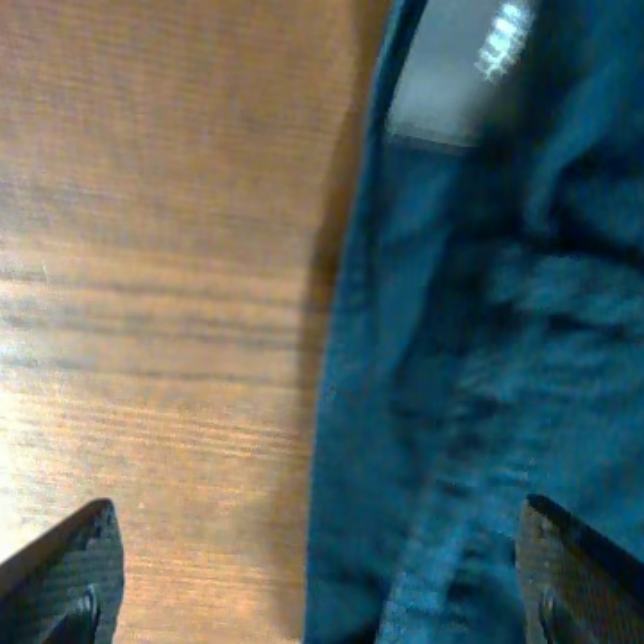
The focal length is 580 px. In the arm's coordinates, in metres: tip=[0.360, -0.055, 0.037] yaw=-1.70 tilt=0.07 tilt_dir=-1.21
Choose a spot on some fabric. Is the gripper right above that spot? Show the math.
Fabric: at (614, 347)
Spot straight below the gripper: (307, 377)
Offset right in the image: about 0.075 m
Offset up in the image: about 0.007 m
Image right, in the arm's axes = (cos(yaw), sin(yaw)) = (cos(-1.70), sin(-1.70)) = (-0.129, -0.992)
Image up, in the arm's axes = (-sin(yaw), cos(yaw)) = (0.992, -0.129)
Move = offset right * image right + offset up * image up = 0.075 * (-0.129, -0.992) + 0.007 * (0.992, -0.129) = (-0.003, -0.075) m
Goal = tip + move = (0.360, -0.055) + (-0.003, -0.075) = (0.357, -0.130) m
Length of the move = sqrt((-0.003)^2 + (-0.075)^2) = 0.075 m
Lined up (within 0.02 m)? 0.075 >= 0.02, so no
